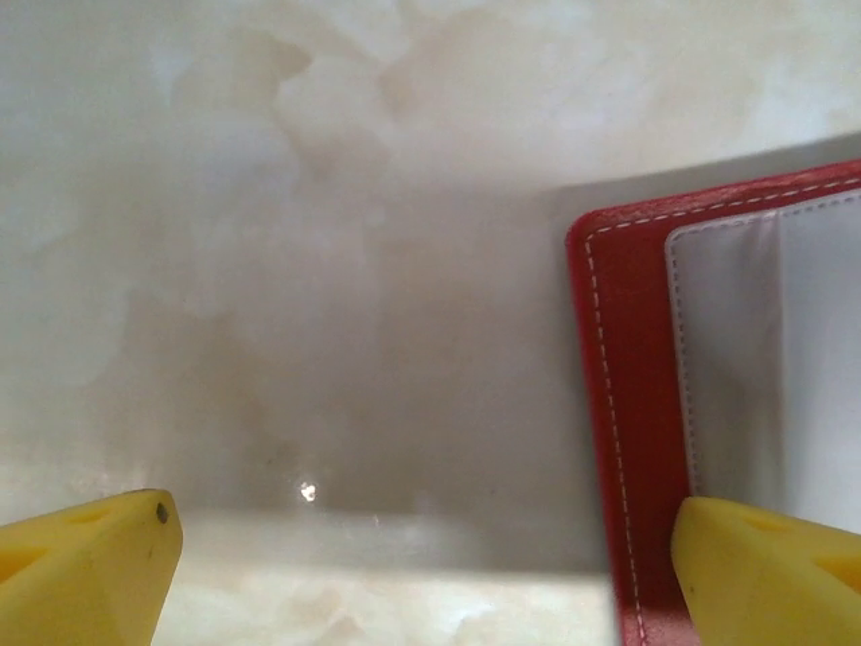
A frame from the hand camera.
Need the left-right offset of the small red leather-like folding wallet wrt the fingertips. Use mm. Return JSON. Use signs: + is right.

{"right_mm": 49}

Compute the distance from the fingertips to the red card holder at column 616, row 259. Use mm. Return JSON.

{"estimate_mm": 56}

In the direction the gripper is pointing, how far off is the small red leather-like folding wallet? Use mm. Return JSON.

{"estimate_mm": 14}

